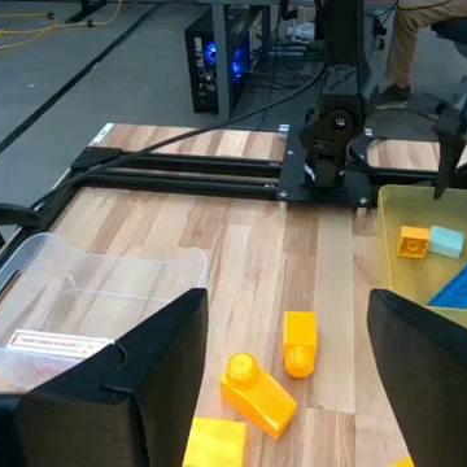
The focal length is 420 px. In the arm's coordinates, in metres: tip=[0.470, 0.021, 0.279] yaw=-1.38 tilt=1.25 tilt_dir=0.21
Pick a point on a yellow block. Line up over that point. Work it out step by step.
Yellow block: pixel (253, 393)
Spot straight below the gripper: below the image
Error right in the image ≈ -0.022 m
Error up in the image ≈ 0.119 m
Image right, in the arm's axes = (cos(yaw), sin(yaw)) = (cos(-1.38), sin(-1.38)) = (0.190, -0.982)
Image up, in the arm's axes = (-sin(yaw), cos(yaw)) = (0.982, 0.190)
Move = error right × image right + error up × image up = -0.022 × (0.190, -0.982) + 0.119 × (0.982, 0.190) = (0.113, 0.044) m
New position = tip + move = (0.470, 0.021) + (0.113, 0.044) = (0.583, 0.065) m
Distance to move = √(0.113² + 0.044²) = 0.121 m
Lined up to begin with (within 0.02 m)? 0.121 ≥ 0.02, so no
